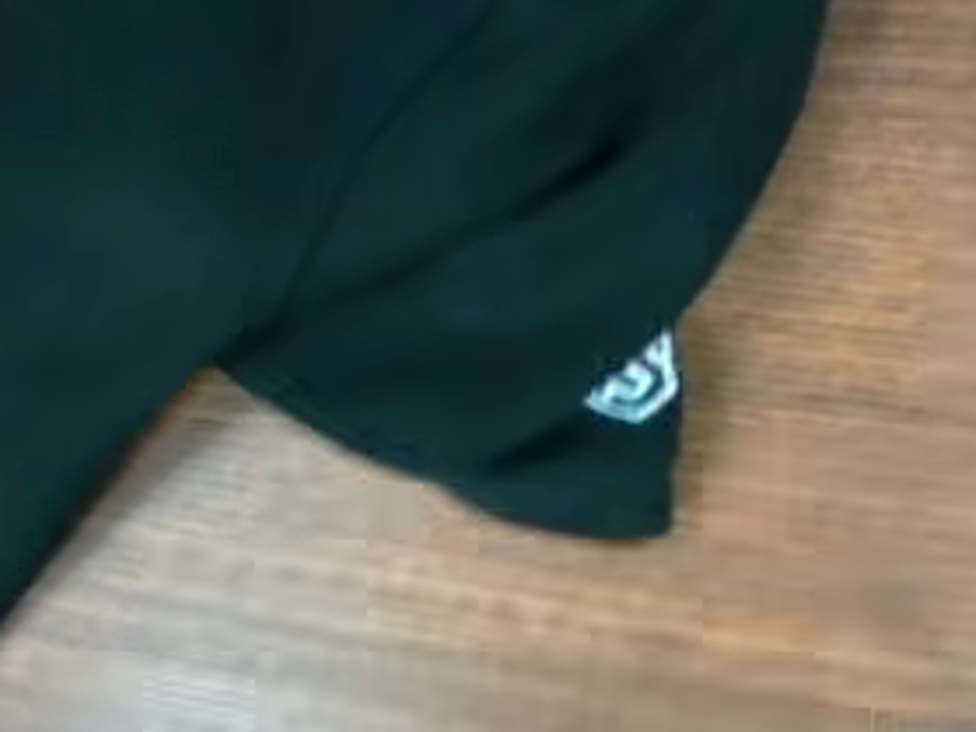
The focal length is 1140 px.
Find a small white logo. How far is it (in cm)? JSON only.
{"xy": [638, 387], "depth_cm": 19.7}
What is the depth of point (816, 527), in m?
0.197
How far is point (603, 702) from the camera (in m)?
0.209
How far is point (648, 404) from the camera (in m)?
0.197
